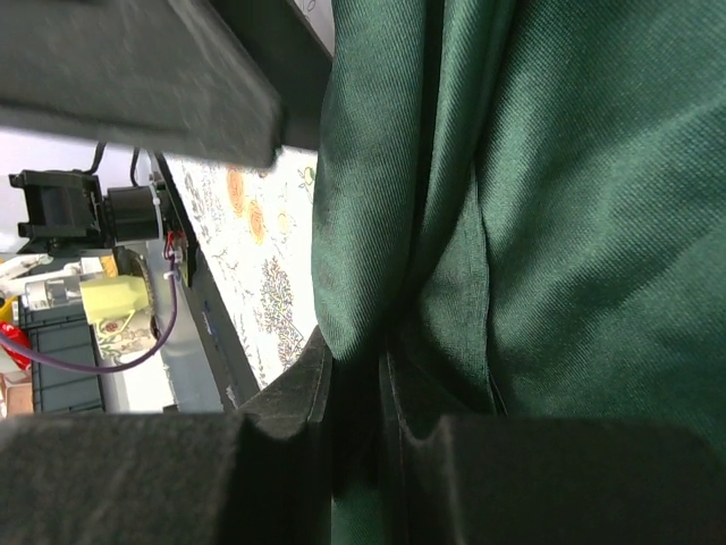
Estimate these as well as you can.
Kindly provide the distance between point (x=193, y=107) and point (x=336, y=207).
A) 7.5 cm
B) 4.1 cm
B) 4.1 cm

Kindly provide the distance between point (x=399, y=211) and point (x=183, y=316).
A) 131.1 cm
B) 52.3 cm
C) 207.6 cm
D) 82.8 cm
B) 52.3 cm

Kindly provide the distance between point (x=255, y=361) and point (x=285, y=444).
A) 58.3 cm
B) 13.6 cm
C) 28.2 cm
C) 28.2 cm

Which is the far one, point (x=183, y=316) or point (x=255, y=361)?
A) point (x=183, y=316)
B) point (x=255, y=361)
A) point (x=183, y=316)

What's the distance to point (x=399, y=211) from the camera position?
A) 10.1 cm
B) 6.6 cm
A) 10.1 cm

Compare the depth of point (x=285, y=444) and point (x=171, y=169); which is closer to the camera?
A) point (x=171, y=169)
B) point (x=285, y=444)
B) point (x=285, y=444)

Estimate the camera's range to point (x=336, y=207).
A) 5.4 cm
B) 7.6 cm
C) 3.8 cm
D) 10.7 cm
D) 10.7 cm

